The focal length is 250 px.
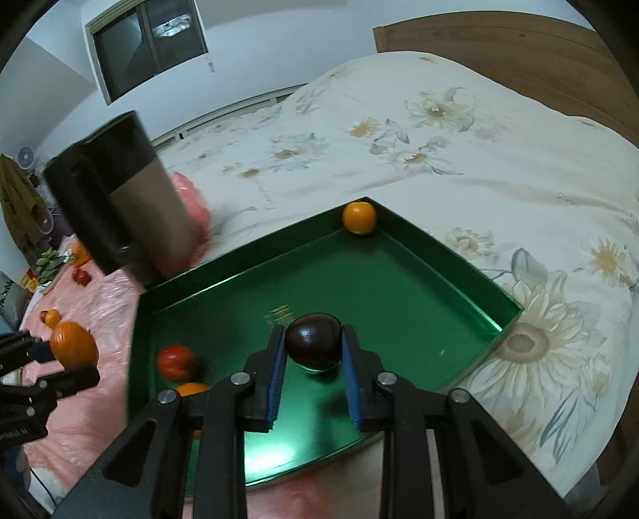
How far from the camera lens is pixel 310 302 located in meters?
0.221

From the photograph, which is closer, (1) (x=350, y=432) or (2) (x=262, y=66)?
(1) (x=350, y=432)

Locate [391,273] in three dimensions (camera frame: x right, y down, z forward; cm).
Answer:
(7.6, 0.5, 22.8)

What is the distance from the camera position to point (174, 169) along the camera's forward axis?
72.3 centimetres

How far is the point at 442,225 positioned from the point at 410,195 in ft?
0.249

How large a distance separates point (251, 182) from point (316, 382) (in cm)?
38.6

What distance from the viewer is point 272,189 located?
1.296 feet

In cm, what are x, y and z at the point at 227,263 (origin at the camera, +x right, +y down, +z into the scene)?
(-9.4, -0.6, 26.0)

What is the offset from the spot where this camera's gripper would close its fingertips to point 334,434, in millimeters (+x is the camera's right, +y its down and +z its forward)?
(13, 70, 2)

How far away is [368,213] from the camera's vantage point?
10.23 inches

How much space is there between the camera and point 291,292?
23.5 cm

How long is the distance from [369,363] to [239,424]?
0.171 ft

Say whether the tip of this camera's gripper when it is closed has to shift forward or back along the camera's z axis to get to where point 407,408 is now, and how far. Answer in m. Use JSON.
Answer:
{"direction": "back", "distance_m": 0.069}

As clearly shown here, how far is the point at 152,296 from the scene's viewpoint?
0.782 feet

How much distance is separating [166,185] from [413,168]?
1.205 ft

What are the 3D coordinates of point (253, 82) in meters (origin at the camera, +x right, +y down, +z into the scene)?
(-0.457, -1.435, 1.456)

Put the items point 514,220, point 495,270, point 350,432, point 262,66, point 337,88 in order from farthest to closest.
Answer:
point 262,66, point 337,88, point 514,220, point 495,270, point 350,432

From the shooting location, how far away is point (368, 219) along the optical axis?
0.854 feet

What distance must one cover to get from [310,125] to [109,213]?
0.598 meters

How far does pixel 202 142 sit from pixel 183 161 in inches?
10.16

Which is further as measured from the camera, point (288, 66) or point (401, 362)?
point (288, 66)

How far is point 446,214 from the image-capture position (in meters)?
0.260

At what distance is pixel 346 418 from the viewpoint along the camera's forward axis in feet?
0.456

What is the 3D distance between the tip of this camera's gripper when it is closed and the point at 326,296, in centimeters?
9.5

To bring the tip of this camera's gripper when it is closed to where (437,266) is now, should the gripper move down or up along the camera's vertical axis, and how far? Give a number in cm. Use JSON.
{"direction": "up", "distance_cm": 3.8}

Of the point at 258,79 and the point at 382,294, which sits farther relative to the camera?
the point at 258,79

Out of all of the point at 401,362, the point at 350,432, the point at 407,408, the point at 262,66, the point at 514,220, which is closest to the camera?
the point at 407,408
